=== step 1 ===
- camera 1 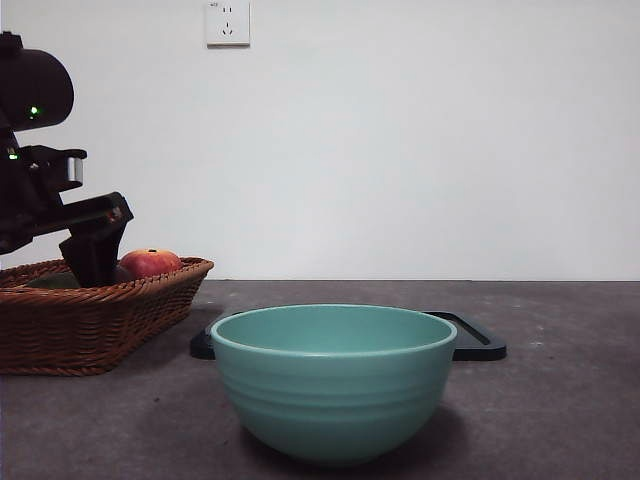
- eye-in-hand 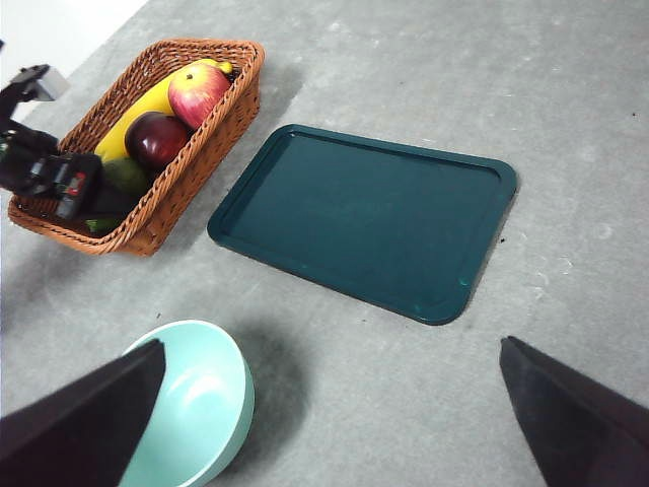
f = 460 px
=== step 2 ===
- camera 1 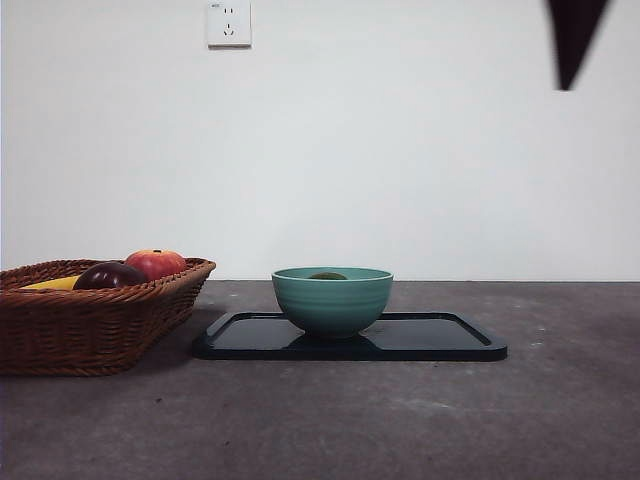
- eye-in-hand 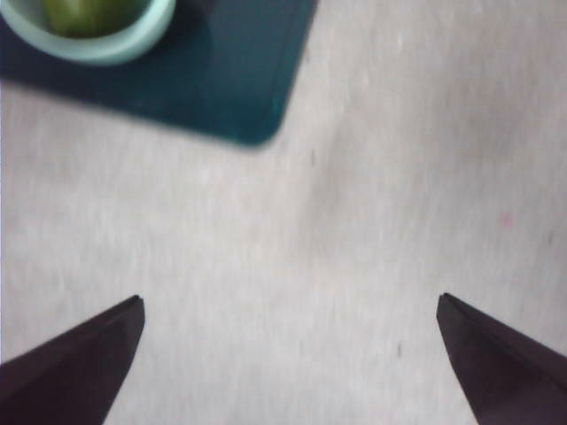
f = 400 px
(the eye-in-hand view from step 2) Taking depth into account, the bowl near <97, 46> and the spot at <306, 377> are 27.6 cm apart.
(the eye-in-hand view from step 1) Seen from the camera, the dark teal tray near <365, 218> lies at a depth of 41.4 cm.
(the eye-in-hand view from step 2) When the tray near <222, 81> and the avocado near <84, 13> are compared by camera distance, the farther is the tray.
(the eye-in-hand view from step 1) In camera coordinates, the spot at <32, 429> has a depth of 7.8 cm.
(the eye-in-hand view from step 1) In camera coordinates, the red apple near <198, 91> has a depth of 48.1 cm.
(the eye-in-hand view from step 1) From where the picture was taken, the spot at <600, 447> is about 8.3 cm away.
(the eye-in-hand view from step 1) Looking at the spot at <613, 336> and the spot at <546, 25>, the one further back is the spot at <546, 25>.
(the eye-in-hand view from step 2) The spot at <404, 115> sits 32.2 cm from the camera.
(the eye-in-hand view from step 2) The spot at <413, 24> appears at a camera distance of 32.9 cm.
